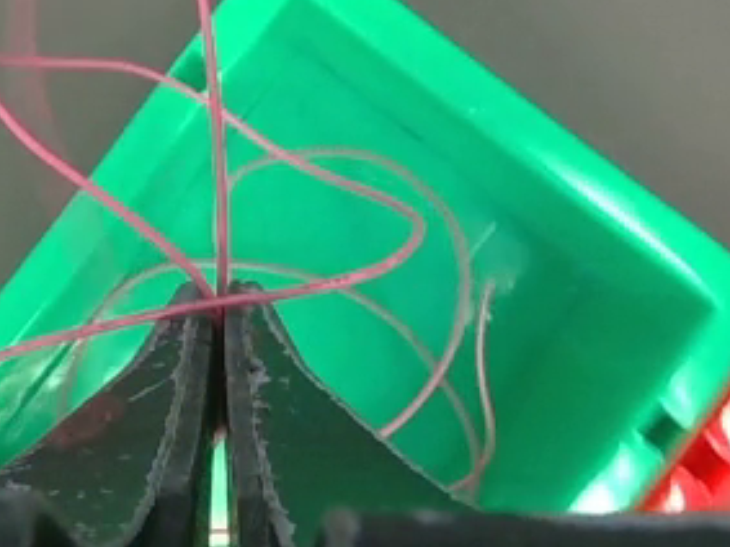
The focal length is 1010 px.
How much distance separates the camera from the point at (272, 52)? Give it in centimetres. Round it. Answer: 21 centimetres
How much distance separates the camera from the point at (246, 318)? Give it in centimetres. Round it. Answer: 13 centimetres
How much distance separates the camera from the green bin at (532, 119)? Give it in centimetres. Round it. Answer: 20 centimetres
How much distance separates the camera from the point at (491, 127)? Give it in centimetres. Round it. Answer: 20 centimetres
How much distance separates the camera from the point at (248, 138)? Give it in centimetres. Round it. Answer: 27 centimetres
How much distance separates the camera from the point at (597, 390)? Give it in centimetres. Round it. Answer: 23 centimetres
